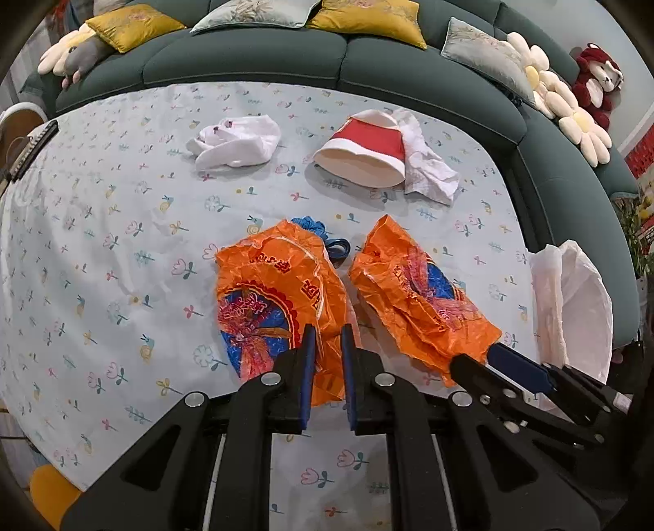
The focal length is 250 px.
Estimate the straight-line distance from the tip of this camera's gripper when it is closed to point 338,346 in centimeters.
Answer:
1.1

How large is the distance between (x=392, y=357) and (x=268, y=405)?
0.13 meters

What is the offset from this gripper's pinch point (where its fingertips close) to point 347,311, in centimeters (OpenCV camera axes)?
(1.1, -0.8, 1.0)

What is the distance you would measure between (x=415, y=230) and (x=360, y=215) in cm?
5.6

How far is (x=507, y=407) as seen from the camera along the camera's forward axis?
77 millimetres

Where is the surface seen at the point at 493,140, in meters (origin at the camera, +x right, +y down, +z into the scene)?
(0.593, -0.446, 0.676)

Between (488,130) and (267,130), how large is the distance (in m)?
0.80

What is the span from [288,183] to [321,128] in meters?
0.10

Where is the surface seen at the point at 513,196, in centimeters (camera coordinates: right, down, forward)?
(71.0, -26.2, 74.5)

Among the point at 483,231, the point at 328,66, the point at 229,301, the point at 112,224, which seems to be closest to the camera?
the point at 229,301

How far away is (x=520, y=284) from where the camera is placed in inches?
8.95

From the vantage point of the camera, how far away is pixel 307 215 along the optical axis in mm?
220

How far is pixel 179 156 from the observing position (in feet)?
0.76

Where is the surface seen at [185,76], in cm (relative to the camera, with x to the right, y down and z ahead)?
(-46.0, -61.0, 54.4)

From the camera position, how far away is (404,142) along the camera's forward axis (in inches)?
9.04

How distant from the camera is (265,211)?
0.707 ft

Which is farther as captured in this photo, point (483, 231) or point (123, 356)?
point (483, 231)

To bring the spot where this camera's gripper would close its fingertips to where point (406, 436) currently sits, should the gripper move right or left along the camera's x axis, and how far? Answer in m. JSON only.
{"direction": "right", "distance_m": 0.021}

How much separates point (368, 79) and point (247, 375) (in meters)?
0.78

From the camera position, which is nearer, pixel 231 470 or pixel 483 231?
pixel 231 470

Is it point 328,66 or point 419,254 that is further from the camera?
point 328,66

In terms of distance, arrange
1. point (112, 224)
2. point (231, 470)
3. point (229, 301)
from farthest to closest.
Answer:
point (112, 224) > point (229, 301) > point (231, 470)

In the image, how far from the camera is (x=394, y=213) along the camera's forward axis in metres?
0.23

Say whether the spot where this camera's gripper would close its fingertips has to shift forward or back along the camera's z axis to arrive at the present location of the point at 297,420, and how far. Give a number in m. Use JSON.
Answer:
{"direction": "back", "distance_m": 0.065}

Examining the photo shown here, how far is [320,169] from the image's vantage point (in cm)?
24.5

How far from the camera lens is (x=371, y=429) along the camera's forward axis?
6.5 centimetres

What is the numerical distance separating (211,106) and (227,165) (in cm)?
14.3
